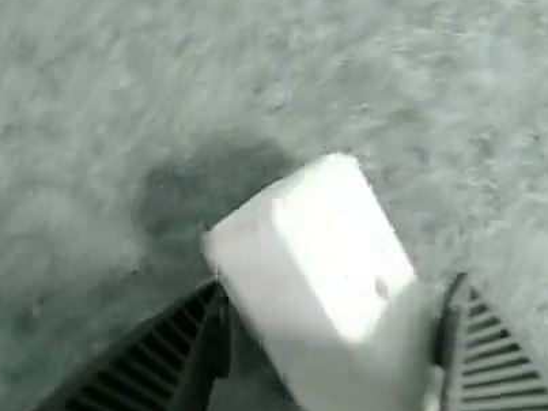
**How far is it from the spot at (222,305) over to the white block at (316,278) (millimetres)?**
23 mm

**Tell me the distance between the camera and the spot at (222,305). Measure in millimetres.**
119 mm

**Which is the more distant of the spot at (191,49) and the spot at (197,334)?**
the spot at (191,49)

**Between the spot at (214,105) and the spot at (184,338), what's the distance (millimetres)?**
49 mm

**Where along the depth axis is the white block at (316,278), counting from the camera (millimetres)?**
106 mm

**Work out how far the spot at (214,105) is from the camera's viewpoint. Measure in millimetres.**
130 mm

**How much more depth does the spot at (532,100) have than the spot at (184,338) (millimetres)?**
33 mm

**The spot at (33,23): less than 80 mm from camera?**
nope

